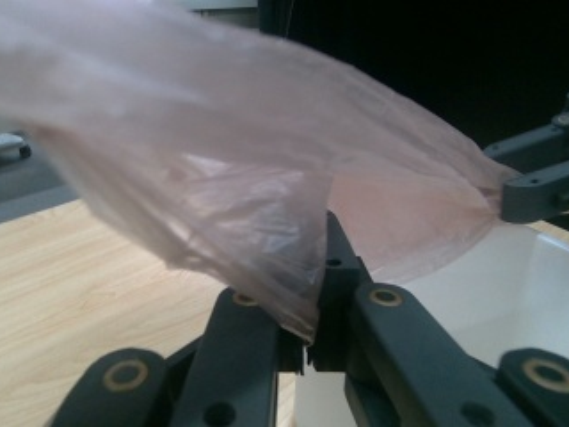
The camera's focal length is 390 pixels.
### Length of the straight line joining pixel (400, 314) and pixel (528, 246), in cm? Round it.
19cm

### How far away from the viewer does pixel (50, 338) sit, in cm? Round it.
31cm

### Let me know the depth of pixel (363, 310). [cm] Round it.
7cm

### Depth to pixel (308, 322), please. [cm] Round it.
8cm

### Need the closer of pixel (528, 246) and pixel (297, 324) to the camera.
Pixel (297, 324)

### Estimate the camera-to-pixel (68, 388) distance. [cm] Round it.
27cm

